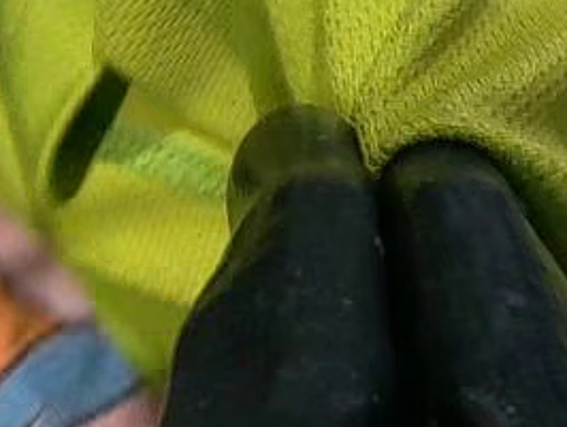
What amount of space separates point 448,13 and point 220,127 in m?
0.034

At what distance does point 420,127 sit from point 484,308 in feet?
0.096

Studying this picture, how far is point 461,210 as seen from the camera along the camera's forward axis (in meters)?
0.072

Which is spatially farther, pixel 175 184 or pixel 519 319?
pixel 175 184

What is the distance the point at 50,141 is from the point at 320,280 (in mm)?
65

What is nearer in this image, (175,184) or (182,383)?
(182,383)

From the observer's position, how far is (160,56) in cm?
10.9

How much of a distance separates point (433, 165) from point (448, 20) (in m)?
0.021

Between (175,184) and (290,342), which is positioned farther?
(175,184)

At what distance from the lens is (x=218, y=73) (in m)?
0.110

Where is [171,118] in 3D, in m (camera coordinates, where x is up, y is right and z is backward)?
(0.012, -0.015, -0.112)

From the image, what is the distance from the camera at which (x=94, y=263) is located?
11.9 cm

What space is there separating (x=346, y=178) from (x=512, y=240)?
15 millimetres

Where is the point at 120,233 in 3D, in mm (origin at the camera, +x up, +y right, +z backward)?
(-3, -22, -117)

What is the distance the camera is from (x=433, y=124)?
8.7cm

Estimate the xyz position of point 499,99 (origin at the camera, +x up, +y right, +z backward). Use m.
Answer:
(0.012, 0.023, -0.092)

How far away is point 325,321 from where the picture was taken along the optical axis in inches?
2.40

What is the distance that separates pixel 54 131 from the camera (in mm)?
116

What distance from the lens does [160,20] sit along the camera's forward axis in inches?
4.27

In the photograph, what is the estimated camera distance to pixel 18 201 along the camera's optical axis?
0.128 metres

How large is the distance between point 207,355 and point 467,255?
2.1 cm
